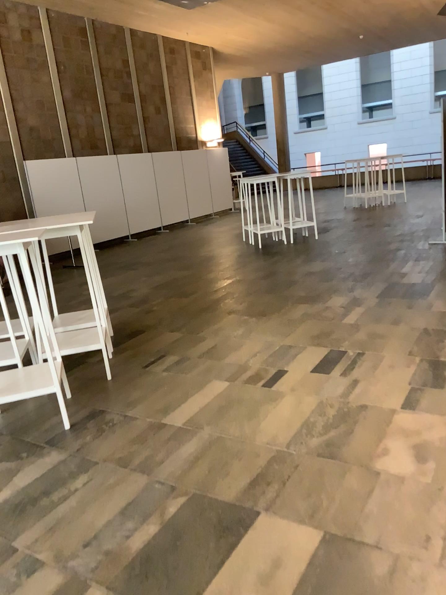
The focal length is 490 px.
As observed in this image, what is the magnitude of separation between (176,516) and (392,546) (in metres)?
0.89

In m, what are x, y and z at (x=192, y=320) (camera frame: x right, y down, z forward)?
(-0.28, 0.29, 4.78)

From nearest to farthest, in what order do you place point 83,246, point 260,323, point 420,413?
point 420,413, point 83,246, point 260,323

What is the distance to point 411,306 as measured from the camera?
440cm

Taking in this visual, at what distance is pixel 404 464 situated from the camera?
7.54 feet

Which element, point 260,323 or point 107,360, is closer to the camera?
point 107,360

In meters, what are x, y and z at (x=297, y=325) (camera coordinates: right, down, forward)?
(0.67, 0.30, 4.36)

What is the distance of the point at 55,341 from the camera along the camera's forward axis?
345 centimetres

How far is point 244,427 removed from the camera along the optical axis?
278cm

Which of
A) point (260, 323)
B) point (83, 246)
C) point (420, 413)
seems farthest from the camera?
point (260, 323)

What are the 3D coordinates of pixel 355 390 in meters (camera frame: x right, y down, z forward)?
(0.83, 0.62, 3.06)

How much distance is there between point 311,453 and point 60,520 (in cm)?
121

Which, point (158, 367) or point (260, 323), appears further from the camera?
point (260, 323)

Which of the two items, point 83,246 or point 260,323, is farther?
point 260,323

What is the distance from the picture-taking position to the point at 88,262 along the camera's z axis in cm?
371

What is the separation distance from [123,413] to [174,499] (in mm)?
979

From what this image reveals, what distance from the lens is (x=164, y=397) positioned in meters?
3.28

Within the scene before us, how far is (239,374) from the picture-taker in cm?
351

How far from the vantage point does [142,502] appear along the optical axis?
88.7 inches

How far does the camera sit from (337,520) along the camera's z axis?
2.01 metres

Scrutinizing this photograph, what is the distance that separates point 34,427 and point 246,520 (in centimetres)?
160

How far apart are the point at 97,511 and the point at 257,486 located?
733 millimetres

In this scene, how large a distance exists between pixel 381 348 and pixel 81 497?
90.9 inches
